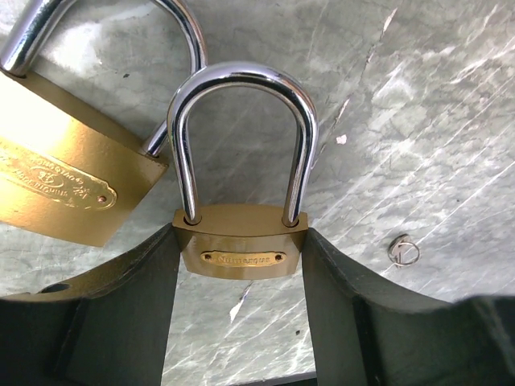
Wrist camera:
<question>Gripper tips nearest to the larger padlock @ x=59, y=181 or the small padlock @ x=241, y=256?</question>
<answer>the small padlock</answer>
